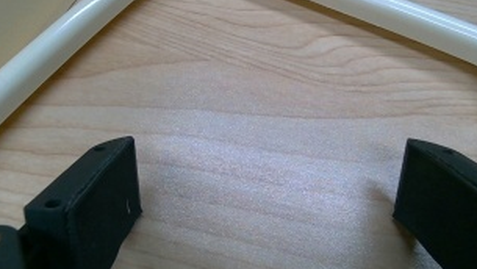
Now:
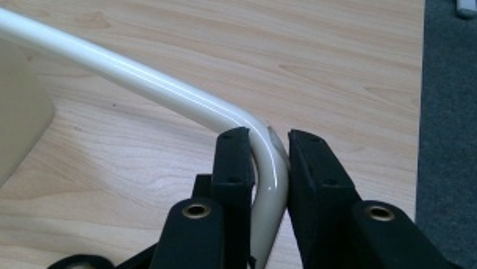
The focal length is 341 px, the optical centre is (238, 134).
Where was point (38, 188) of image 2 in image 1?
[96, 60]
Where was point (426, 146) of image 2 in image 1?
hidden
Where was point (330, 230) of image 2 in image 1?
on the gripper
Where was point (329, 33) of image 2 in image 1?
out of view
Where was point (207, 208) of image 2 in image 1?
on the gripper
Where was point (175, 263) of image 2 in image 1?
on the gripper
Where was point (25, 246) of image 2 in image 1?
hidden
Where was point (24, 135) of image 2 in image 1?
out of view
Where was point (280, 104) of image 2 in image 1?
out of view
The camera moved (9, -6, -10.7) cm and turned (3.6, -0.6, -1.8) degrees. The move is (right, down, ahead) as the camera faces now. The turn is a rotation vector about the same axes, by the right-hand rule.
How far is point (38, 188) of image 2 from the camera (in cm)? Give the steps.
Same point in image 1: (96, 60)
Lens distortion: small
Without the rotation = (96, 60) rotated by (-3.6, 0.6, 1.8) degrees = (104, 78)
Disparity in y = 78 - 188 = -110 px
Pixels from centre = 78 - 134 = -56 px
Depth = (focal length * move down - pixels from centre * move ahead) / disparity = (341 * (-6) - (-56) * (-10.7)) / (-110) = (-2046 - 599.2) / (-110) = -2645.2 / (-110) = 24.0 cm
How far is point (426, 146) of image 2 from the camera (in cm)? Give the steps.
Same point in image 1: hidden, so can't triangulate
Depth by eye: about 101.0 cm
